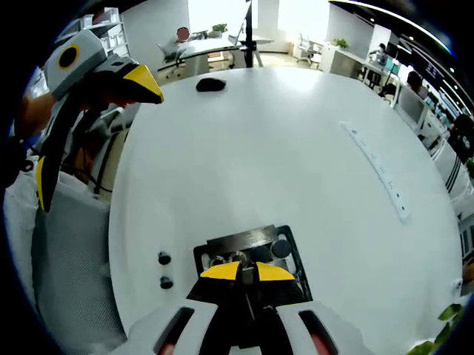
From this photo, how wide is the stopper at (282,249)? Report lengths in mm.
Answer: 19 mm
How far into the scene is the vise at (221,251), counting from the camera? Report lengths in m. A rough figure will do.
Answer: 0.16 m
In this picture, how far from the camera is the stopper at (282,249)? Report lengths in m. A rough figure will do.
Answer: 0.14 m
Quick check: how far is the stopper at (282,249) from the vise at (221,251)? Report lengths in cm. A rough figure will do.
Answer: 6 cm
